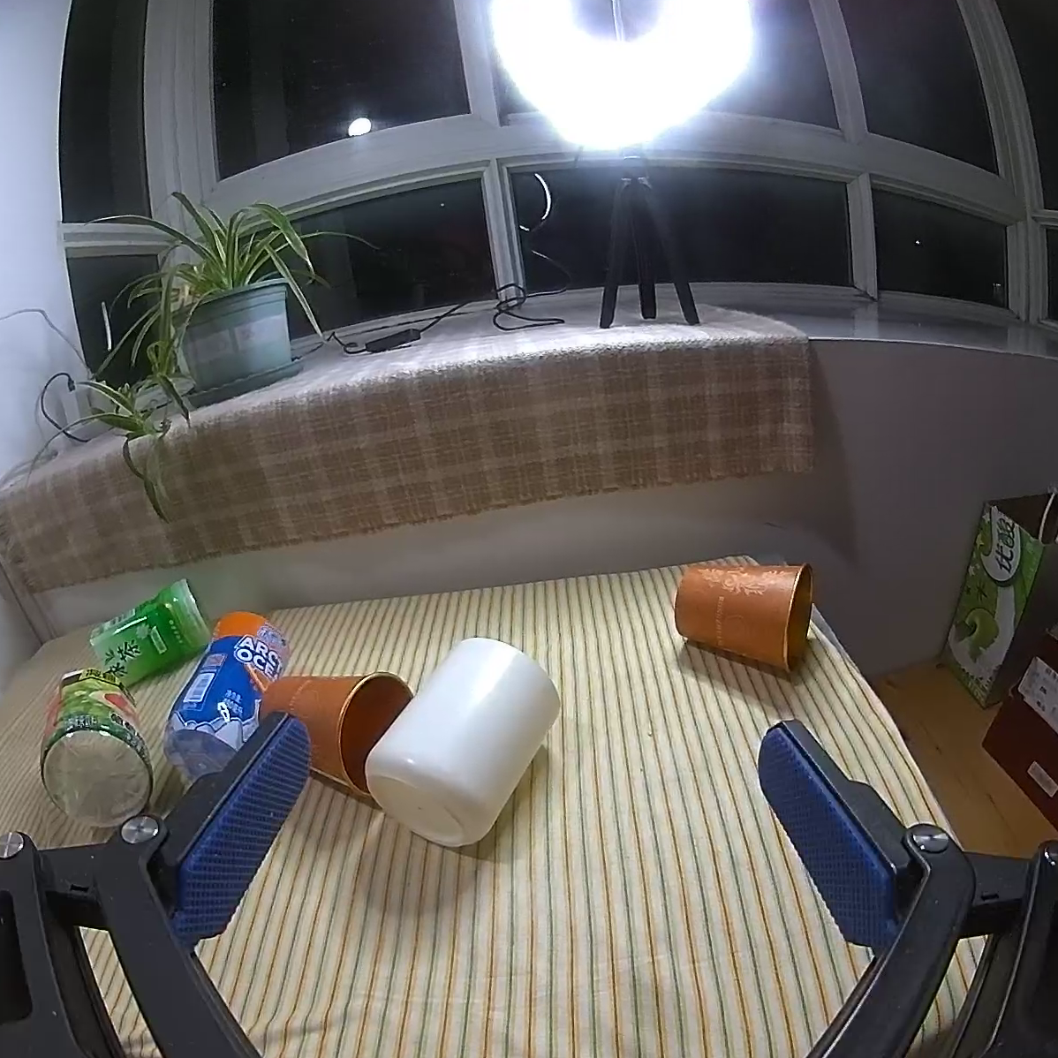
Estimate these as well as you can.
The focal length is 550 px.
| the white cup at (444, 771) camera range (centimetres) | 23.1 |
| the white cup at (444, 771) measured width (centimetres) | 6.7 |
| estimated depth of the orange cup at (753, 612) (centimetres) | 32.2 |
